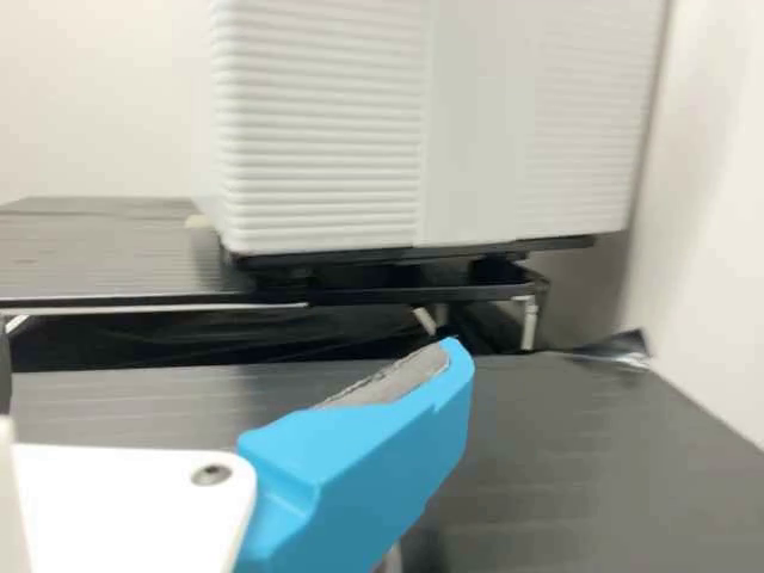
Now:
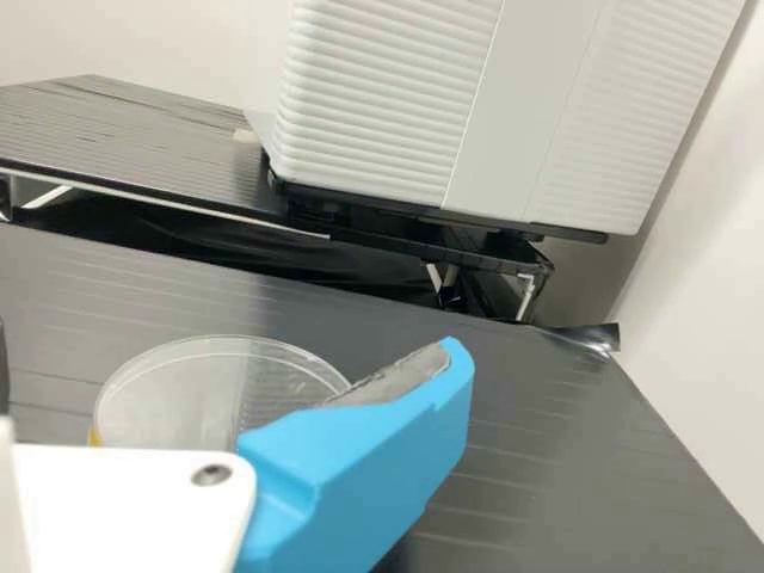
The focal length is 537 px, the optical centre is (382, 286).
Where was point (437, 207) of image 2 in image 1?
[411, 246]
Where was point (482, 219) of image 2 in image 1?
[462, 248]
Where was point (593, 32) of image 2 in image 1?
[529, 35]
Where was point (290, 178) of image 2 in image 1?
[247, 251]
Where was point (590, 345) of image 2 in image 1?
[619, 358]
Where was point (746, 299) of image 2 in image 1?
[761, 269]
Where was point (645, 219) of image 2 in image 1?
[627, 211]
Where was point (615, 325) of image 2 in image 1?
[638, 330]
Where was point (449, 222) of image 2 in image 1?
[428, 259]
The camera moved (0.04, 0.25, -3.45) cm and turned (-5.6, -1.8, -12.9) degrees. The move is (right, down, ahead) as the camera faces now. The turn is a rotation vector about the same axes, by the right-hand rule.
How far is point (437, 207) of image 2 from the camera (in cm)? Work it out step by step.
Match in image 1: (411, 246)
Lens distortion: small
Corrected for the turn = (411, 246) rotated by (5.6, 1.8, 12.9) degrees = (443, 202)
Shift in x = 443 - 437 = 6 px, too small to triangulate
Depth by eye ≈ 39.9 cm
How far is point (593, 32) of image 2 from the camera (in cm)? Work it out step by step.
Match in image 1: (529, 35)
Lens distortion: small
Corrected for the turn = (529, 35) rotated by (5.6, 1.8, 12.9) degrees = (617, 10)
Shift in x = 617 - 593 = 24 px
Pixels from centre = 617 - 382 = 235 px
Depth = (focal length × move right - pixels from centre × move ahead) / shift = (537 × 0.04 - 235 × (-3.45)) / 24 = (21.48 - (-810.75)) / 24 = 832.23 / 24 = 34.7 cm
